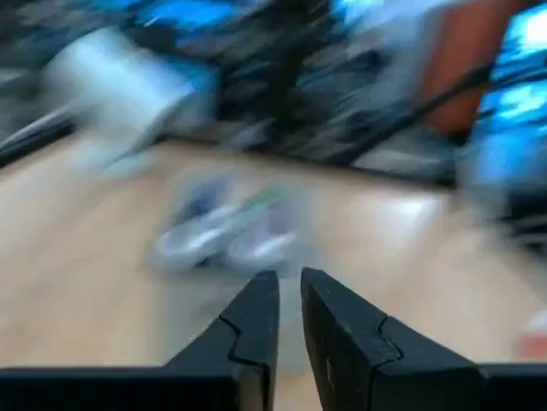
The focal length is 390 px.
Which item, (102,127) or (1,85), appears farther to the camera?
(1,85)

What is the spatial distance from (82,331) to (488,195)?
28.29 inches

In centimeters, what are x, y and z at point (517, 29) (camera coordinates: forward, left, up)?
(68.1, -41.0, 29.6)

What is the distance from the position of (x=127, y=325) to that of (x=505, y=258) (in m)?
0.516

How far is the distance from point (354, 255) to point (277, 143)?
0.352 metres

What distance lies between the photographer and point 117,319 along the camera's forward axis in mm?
315

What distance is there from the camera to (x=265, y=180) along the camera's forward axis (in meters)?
0.679

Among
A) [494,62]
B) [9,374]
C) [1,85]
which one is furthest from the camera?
[1,85]

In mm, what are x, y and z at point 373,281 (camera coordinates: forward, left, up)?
(445, -112, -85)

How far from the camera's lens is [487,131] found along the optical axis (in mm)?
766

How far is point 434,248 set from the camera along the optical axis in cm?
55.6

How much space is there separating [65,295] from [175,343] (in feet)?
0.416

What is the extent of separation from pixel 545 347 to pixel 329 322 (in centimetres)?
42.0

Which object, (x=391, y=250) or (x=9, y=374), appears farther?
(x=391, y=250)

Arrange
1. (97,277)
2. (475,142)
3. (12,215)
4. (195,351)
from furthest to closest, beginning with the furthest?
(475,142) > (12,215) > (97,277) > (195,351)

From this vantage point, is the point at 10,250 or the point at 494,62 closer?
the point at 10,250

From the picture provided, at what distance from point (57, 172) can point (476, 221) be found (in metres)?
0.679

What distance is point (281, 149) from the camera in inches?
30.77

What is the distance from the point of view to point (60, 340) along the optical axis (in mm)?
283

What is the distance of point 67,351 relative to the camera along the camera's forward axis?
276 mm

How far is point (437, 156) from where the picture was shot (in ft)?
2.773

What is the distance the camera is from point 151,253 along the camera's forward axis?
1.346ft

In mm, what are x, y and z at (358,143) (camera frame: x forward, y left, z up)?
(818, -173, 128)
